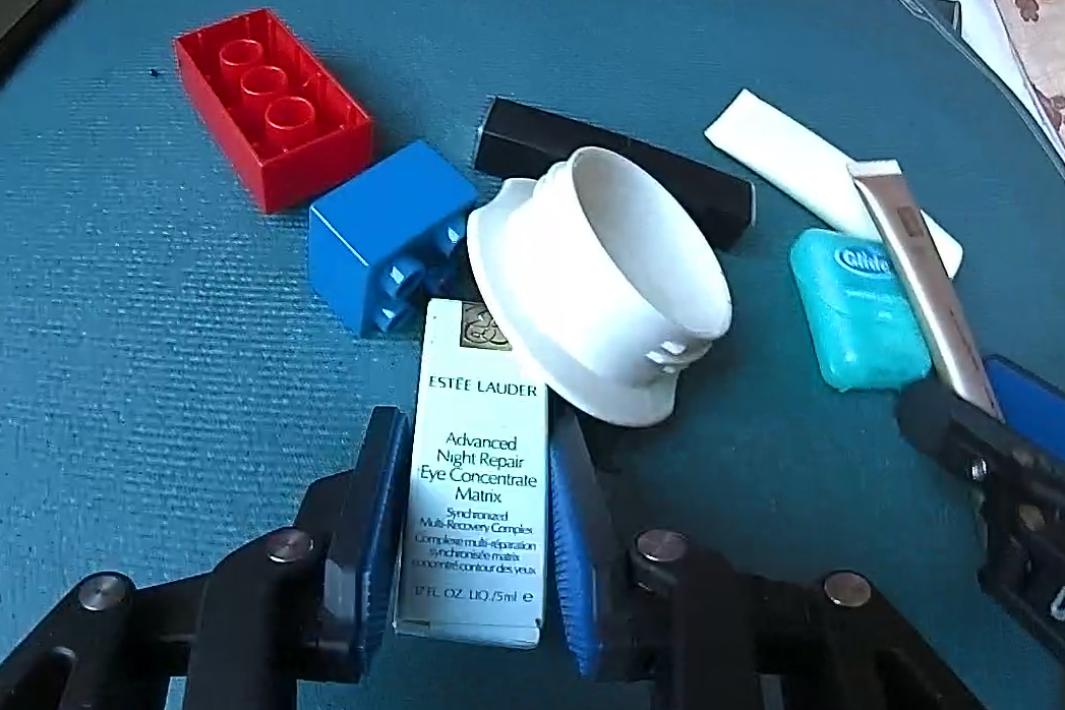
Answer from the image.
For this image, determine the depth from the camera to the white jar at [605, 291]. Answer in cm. I'd estimate 10.8 cm.
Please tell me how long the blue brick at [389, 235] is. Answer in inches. I'd guess 1.6 in.
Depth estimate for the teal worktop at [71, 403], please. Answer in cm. Approximately 11.8 cm.
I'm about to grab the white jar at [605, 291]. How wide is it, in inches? My estimate is 2.1 in.
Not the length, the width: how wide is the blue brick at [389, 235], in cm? roughly 2.8 cm
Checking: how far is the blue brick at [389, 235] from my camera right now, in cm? 12.1 cm or so.
